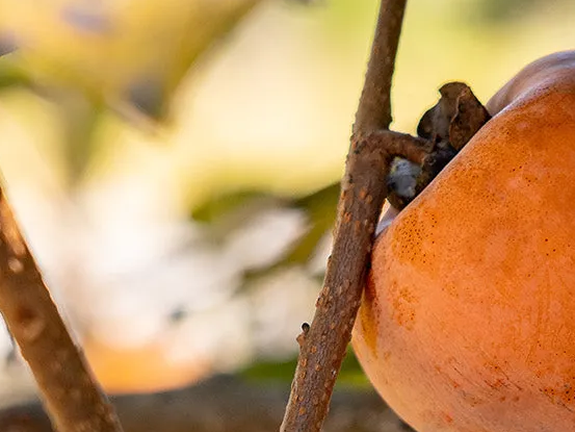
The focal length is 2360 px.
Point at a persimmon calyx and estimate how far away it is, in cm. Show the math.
Location: (438, 141)
Edges: (392, 206), (473, 92)
Span in the image = √((473 - 392)² + (206 - 92)²) = 140 px
Actual span ≈ 1.9 cm
Distance = focal length · actual span / span in the image = 2360 · 1.9 / 140 = 32.0 cm
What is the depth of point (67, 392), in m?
0.275
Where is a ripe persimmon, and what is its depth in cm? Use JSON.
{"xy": [568, 271], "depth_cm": 30.0}
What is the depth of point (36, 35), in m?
0.214
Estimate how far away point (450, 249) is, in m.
0.304
